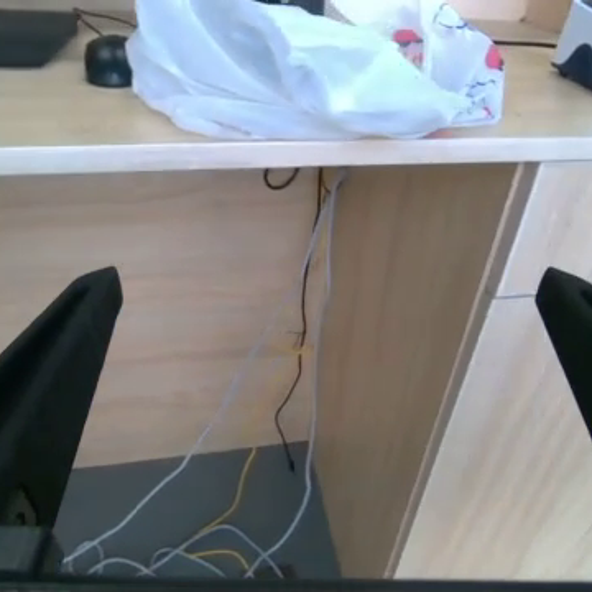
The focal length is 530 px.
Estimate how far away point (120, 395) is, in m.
1.101
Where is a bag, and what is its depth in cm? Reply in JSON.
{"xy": [255, 71], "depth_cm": 31.5}
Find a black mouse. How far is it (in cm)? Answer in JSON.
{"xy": [109, 73], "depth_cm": 43.7}
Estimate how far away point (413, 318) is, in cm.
63.2
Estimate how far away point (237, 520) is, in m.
1.123
